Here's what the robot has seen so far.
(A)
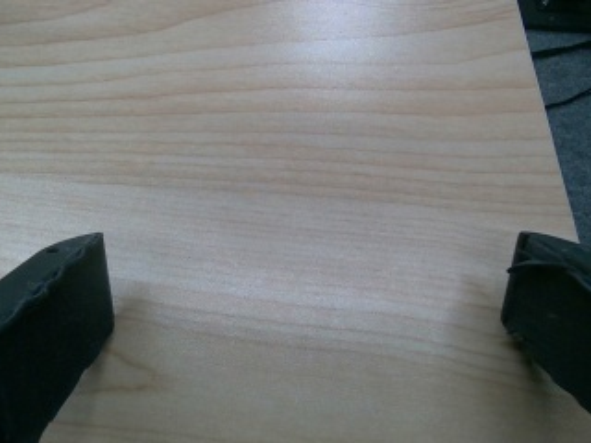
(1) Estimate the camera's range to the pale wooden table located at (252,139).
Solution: The camera is 12.2 cm from the pale wooden table located at (252,139).
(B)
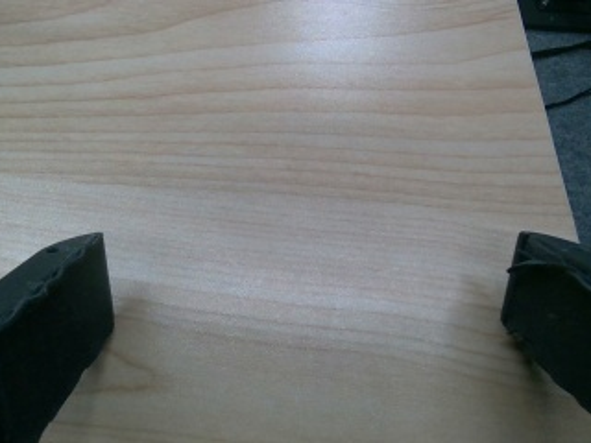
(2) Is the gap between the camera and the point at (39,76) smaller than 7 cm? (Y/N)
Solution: N
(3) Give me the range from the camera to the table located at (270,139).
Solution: Looks like 12.3 cm.
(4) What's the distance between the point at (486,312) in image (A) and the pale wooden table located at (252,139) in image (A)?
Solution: The distance is about 8.0 cm.
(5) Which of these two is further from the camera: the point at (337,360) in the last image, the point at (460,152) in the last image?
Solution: the point at (460,152) in the last image
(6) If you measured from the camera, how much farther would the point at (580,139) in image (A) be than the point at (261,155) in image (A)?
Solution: Depth difference is 94.0 cm.
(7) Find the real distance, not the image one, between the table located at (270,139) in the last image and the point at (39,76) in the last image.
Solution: Looks like 8.2 cm.
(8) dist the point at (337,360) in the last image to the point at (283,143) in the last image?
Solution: About 6.4 cm.
